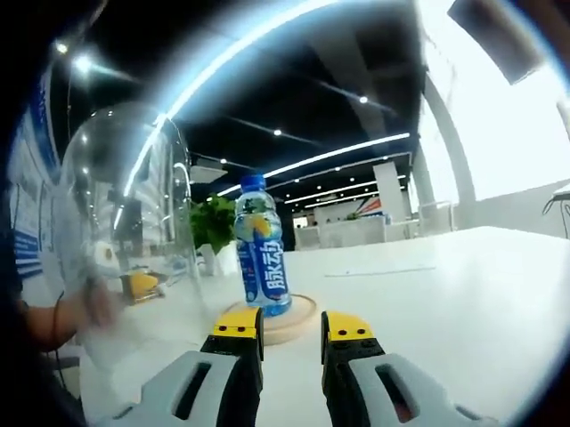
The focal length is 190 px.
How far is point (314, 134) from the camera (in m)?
3.480
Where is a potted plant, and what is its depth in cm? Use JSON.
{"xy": [212, 222], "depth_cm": 62.8}
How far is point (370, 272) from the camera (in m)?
0.446
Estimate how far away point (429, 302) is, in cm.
19.7
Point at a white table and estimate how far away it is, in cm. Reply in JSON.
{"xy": [445, 294], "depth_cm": 20.0}
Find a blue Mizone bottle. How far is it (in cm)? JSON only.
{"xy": [261, 258], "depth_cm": 24.6}
